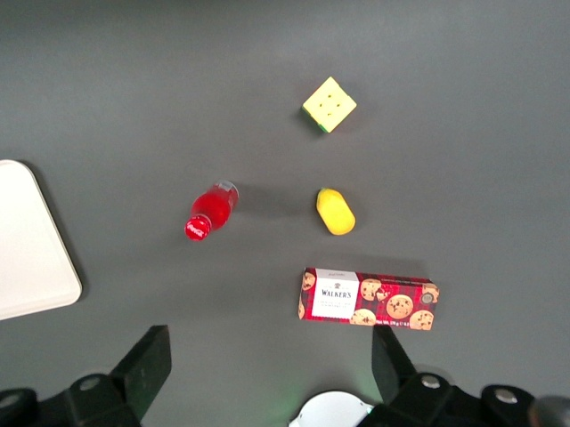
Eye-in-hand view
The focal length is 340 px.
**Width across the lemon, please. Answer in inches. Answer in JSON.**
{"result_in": 1.8}

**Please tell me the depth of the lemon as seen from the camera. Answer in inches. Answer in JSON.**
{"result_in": 21.6}

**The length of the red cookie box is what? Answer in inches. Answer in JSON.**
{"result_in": 9.4}

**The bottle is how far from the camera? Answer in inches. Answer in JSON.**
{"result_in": 17.7}

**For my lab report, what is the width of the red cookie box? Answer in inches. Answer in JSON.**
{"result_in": 3.7}

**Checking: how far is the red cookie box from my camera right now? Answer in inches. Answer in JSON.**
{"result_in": 23.5}

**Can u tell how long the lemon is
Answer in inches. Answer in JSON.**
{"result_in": 3.3}

